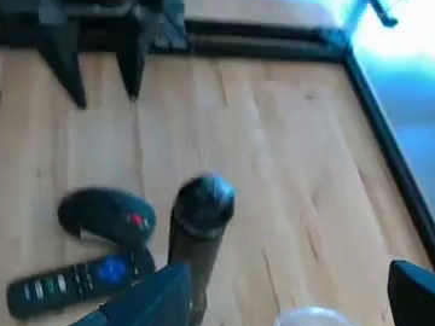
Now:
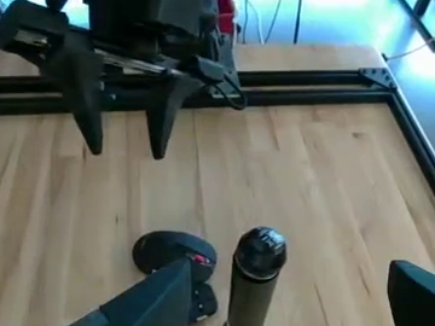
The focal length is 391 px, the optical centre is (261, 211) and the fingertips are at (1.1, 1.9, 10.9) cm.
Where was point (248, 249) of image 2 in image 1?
[189, 199]
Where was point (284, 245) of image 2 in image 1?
[232, 198]
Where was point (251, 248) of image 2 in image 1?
[193, 198]
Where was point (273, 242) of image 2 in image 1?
[220, 193]
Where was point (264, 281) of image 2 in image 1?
[207, 240]
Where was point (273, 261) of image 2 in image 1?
[218, 214]
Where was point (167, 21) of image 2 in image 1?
out of view
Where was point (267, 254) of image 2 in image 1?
[212, 205]
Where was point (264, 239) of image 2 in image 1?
[209, 190]
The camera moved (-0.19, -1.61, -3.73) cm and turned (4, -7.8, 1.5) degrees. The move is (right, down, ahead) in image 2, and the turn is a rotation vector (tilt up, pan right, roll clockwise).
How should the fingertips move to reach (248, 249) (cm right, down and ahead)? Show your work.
In image 1: (189, 199)
Lens distortion: small
With the camera's turn undone = (189, 199) rotated by (-4, 7.8, -1.5) degrees = (243, 227)
Disparity in y = 227 − 249 = -22 px
Pixels from centre = 227 − 211 = 16 px
Depth = (focal length × move down − pixels from centre × move ahead) ÷ disparity = (391 × (-1.61) − 16 × (-3.73)) ÷ (-22) = (-629.51 − (-59.68)) ÷ (-22) = -569.83 ÷ (-22) = 25.9 cm
Right of the camera = (x − centre x) × depth ÷ focal length = (248 − 261) × 25.9 ÷ 391 = -0.9 cm
Down from the camera = (y − centre y) × depth ÷ focal length = (249 − 211) × 25.9 ÷ 391 = 2.5 cm
Offset = (right, down, depth) − fingertips = (-0.9, 2.5, 25.9) − (1.1, 1.9, 10.9) = (-2.0, 0.6, 15.0) cm
Between the fingers? no
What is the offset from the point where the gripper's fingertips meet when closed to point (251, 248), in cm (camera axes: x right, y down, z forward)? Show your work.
In image 1: (193, 198)
Lens distortion: small
With the camera's turn undone = (193, 198) rotated by (-4, 7.8, -1.5) degrees = (247, 226)
Disparity in y = 226 − 248 = -22 px
Pixels from centre = 226 − 211 = 15 px
Depth = (focal length × move down − pixels from centre × move ahead) ÷ disparity = (391 × (-1.61) − 15 × (-3.73)) ÷ (-22) = (-629.51 − (-55.95)) ÷ (-22) = -573.56 ÷ (-22) = 26.1 cm
Right of the camera = (x − centre x) × depth ÷ focal length = (251 − 261) × 26.1 ÷ 391 = -0.7 cm
Down from the camera = (y − centre y) × depth ÷ focal length = (248 − 211) × 26.1 ÷ 391 = 2.5 cm
Offset = (right, down, depth) − fingertips = (-0.7, 2.5, 26.1) − (1.1, 1.9, 10.9) = (-1.8, 0.6, 15.2) cm
Between the fingers? no
